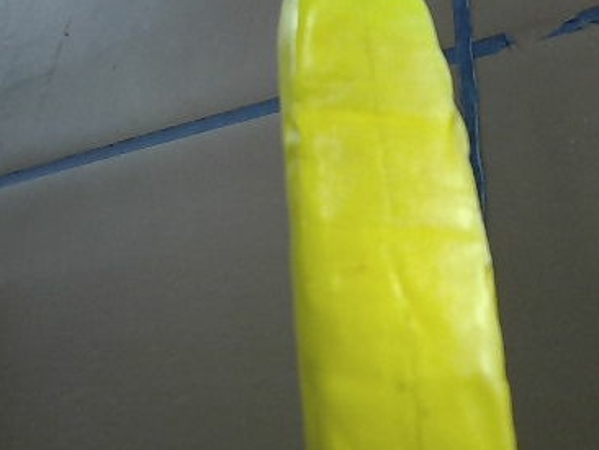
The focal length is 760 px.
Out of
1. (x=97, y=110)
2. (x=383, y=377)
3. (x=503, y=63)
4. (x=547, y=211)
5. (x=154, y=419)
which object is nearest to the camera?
(x=383, y=377)

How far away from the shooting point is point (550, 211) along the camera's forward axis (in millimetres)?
346

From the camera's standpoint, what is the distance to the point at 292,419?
400 millimetres

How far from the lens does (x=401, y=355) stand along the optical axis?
4.84 inches

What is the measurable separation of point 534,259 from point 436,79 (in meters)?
0.224

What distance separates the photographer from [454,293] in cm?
12.7

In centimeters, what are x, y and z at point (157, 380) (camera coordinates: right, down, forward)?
(-8.3, 9.1, 45.8)

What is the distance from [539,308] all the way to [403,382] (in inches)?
9.32

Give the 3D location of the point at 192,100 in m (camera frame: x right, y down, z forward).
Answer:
(-0.070, -0.082, 0.496)

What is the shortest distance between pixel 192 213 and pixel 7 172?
200 millimetres

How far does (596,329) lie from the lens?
0.324 m

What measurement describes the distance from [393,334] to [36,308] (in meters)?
0.456

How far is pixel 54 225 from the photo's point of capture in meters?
0.545

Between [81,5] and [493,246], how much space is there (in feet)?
1.295

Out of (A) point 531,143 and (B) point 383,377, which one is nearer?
(B) point 383,377

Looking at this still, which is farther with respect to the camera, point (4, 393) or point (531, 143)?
point (4, 393)

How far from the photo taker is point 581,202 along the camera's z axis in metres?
0.339

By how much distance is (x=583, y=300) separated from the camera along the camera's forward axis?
1.081 feet

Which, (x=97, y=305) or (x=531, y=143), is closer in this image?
(x=531, y=143)

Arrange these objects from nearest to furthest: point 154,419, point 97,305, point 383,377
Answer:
point 383,377
point 154,419
point 97,305

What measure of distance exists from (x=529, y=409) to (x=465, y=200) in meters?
0.227

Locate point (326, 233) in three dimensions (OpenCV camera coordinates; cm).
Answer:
(0.5, 0.1, 12.9)

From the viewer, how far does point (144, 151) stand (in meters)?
0.510
